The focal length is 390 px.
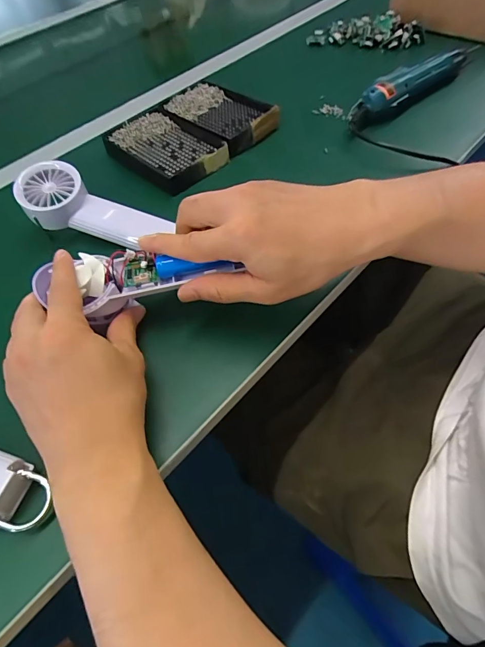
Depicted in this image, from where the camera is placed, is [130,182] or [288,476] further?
[130,182]

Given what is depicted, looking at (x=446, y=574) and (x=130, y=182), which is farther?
(x=130, y=182)

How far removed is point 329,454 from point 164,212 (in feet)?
1.049

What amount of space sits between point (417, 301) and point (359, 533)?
281 mm

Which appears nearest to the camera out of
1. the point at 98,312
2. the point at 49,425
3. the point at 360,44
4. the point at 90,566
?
the point at 90,566

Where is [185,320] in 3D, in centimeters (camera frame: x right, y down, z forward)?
(-4.9, -0.3, 33.4)

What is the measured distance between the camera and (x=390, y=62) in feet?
1.973

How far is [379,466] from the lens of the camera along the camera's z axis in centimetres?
38.7

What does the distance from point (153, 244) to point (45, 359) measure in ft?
0.376

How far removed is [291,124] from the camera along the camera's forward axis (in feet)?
1.647

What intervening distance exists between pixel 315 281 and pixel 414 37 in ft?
1.929

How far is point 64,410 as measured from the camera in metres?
0.230

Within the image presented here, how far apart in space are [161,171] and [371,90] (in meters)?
0.277

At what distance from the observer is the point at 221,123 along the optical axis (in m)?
0.490

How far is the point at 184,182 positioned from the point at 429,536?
429mm

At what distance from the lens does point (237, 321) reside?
33.4 cm

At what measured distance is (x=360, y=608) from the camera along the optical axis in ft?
2.693

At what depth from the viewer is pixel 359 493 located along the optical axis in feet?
1.257

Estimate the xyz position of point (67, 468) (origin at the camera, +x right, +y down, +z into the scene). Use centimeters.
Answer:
(-10.1, 8.3, 22.5)

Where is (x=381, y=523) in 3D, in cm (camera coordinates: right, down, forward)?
(13.1, 18.8, 37.6)

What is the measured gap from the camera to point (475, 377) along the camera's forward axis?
0.417m

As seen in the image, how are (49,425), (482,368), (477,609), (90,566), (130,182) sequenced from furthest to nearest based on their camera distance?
1. (130,182)
2. (482,368)
3. (477,609)
4. (49,425)
5. (90,566)

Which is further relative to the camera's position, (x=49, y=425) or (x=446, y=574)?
(x=446, y=574)
